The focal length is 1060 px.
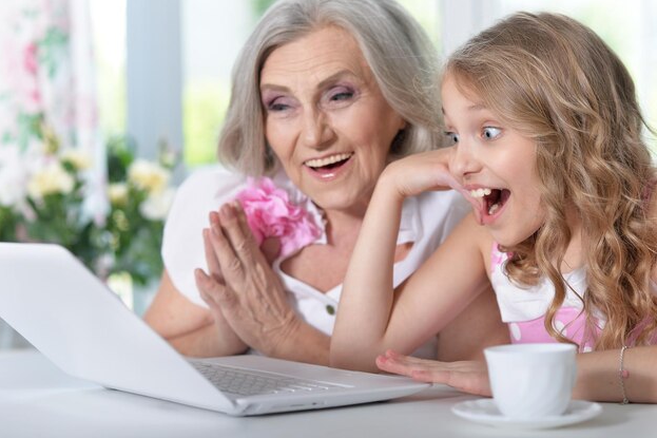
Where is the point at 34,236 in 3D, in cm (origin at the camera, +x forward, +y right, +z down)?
(341, -94, 6)

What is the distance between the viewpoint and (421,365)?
141 cm

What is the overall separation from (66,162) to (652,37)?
2.10m

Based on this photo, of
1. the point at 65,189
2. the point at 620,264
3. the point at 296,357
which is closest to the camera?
the point at 620,264

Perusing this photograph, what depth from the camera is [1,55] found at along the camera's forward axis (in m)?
3.56

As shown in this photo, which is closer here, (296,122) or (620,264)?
(620,264)

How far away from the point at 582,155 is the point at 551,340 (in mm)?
365

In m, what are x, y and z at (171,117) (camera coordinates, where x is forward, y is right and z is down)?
(3.99, -0.59, -0.38)

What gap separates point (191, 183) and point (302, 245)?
13.0 inches

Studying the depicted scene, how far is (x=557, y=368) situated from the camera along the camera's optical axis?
3.59ft

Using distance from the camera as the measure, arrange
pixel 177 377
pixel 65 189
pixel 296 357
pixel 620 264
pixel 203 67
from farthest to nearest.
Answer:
pixel 203 67 → pixel 65 189 → pixel 296 357 → pixel 620 264 → pixel 177 377

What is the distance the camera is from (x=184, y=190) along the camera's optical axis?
2348mm

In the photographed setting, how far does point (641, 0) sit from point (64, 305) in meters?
3.07

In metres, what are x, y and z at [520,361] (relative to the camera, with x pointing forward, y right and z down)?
(1.09, 0.20, 0.15)

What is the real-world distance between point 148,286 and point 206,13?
1.09 m

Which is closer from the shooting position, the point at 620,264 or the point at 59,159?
the point at 620,264

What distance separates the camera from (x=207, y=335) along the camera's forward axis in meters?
2.18

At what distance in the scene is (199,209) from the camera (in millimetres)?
2318

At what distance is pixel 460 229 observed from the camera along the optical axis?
1865 millimetres

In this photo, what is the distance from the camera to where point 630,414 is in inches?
47.8

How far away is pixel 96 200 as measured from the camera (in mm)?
3661

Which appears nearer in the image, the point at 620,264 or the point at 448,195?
the point at 620,264

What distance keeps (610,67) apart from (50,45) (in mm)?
2476
